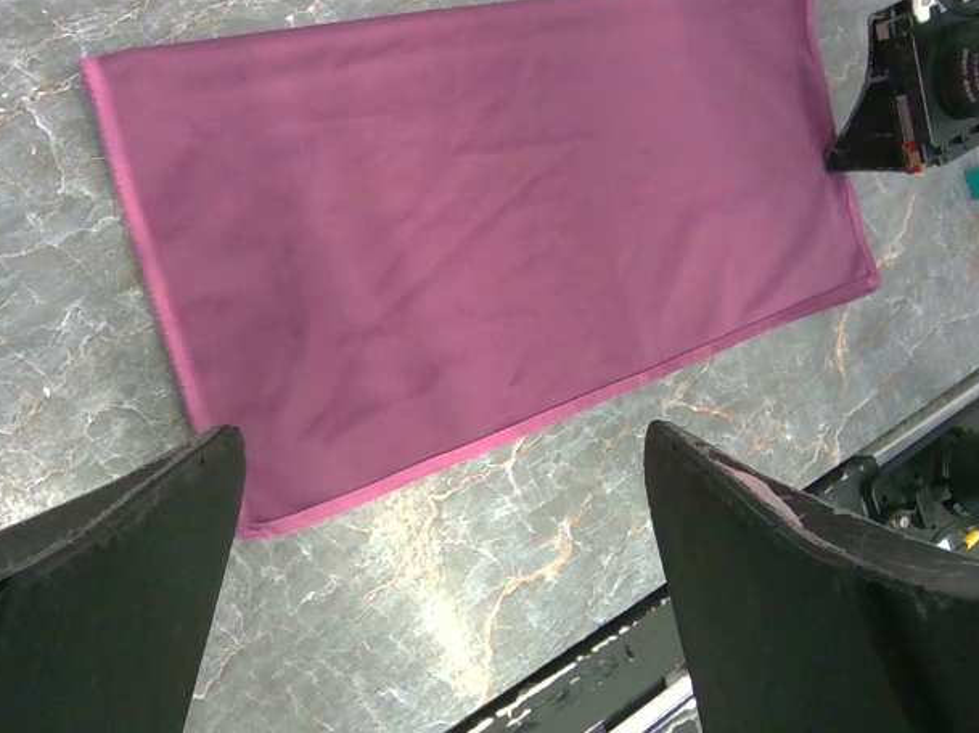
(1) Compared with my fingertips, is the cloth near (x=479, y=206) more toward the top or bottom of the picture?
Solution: top
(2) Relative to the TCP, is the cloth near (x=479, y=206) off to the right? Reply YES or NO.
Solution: YES
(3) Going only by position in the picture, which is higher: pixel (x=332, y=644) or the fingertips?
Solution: the fingertips
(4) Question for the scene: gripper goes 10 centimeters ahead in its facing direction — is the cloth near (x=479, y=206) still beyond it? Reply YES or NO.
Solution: YES
